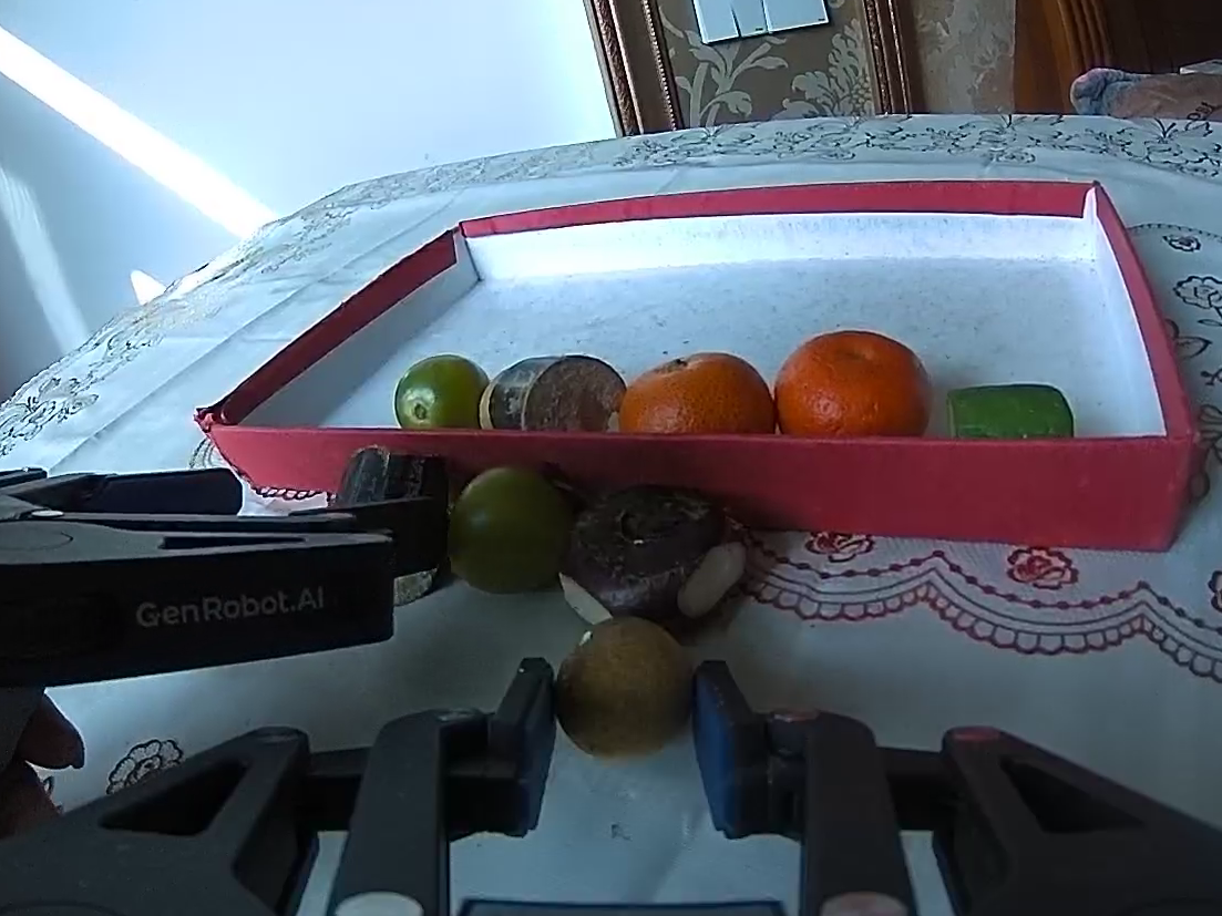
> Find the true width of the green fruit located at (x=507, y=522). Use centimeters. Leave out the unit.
3.2
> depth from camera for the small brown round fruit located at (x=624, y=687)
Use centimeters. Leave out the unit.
13.4
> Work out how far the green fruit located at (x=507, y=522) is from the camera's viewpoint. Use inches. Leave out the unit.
8.2
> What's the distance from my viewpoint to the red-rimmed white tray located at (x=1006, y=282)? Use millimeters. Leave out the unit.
297
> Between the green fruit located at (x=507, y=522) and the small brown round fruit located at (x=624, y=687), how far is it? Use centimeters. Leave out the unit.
8.2
